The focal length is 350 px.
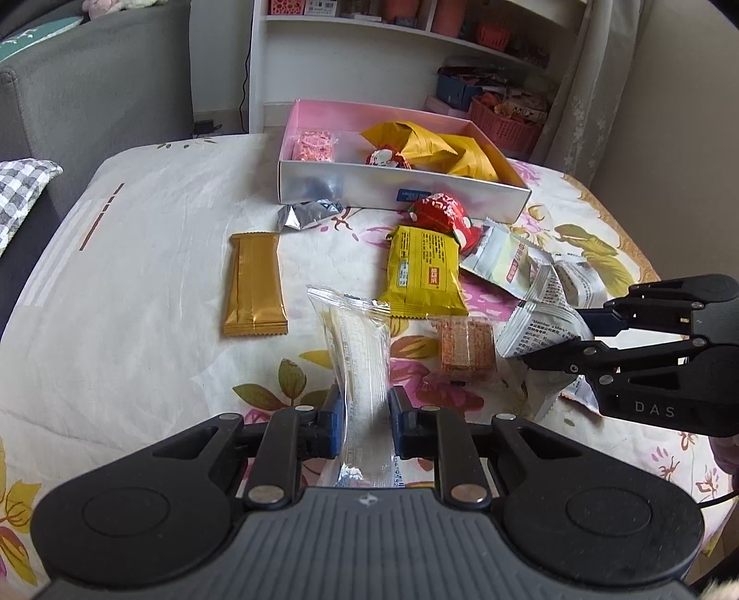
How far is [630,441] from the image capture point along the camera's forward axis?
201 mm

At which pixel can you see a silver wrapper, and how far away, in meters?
[307,215], 0.276 meters

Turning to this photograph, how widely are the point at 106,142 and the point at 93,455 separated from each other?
0.572 metres

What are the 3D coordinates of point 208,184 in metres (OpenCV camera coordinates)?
(-0.161, -0.133, 0.309)

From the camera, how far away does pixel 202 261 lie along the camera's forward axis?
24.7 centimetres

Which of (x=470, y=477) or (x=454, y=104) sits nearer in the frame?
(x=470, y=477)

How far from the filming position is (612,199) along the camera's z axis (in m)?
0.823

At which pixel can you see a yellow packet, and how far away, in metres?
(423, 270), 0.245 metres

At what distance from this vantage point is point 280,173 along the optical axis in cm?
27.6

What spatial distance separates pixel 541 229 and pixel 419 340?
0.239 m

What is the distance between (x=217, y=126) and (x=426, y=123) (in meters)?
0.920

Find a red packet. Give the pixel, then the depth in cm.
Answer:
(439, 213), 27.9 cm

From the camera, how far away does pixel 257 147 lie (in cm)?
36.9

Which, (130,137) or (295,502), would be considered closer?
(295,502)

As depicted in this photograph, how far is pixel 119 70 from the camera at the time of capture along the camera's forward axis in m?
0.386

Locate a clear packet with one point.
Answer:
[358, 351]

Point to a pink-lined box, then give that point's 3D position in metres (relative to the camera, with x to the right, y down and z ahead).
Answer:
(402, 187), at (0.033, -0.116, 0.299)

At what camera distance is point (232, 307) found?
0.216 m

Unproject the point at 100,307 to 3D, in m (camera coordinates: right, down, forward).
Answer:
(-0.201, -0.005, 0.204)

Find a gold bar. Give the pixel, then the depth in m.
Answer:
(254,286), 0.229 m

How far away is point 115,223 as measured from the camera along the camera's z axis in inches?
10.16

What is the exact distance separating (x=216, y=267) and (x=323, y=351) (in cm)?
10.9

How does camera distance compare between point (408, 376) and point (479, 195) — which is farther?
point (479, 195)
